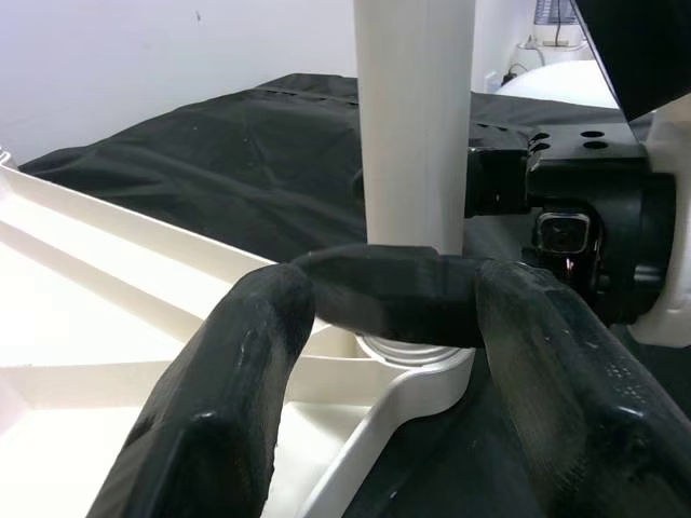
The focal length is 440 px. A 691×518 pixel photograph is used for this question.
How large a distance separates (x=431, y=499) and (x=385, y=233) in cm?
9.9

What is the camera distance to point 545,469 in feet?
0.21

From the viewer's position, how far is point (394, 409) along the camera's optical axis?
0.588 feet

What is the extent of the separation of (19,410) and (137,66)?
1.499 ft

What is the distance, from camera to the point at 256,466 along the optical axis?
0.06 m

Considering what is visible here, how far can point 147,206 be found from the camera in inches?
13.48

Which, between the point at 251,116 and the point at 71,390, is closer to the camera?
the point at 71,390

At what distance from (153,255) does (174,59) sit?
1.250 feet

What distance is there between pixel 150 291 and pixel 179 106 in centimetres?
41.3

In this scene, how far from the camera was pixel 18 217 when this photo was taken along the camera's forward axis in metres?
0.33

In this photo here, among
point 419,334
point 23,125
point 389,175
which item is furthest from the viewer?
point 23,125

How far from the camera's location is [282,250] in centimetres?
28.8

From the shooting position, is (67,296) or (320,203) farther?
(320,203)

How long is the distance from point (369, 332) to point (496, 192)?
0.250 feet

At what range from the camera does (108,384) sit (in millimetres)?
190

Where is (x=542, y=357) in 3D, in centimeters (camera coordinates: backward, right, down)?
(-6.6, 3.0, 1.5)

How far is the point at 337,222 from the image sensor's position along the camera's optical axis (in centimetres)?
31.4

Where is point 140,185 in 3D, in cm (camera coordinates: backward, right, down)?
(-37.6, -17.8, -6.4)

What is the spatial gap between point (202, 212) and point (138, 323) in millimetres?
119

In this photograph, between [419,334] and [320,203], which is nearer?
[419,334]

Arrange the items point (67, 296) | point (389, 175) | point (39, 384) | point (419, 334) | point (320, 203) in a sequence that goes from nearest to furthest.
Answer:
1. point (419, 334)
2. point (389, 175)
3. point (39, 384)
4. point (67, 296)
5. point (320, 203)

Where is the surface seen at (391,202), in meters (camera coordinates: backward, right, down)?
(-0.150, 0.015, -0.020)

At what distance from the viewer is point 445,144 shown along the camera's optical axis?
0.14m
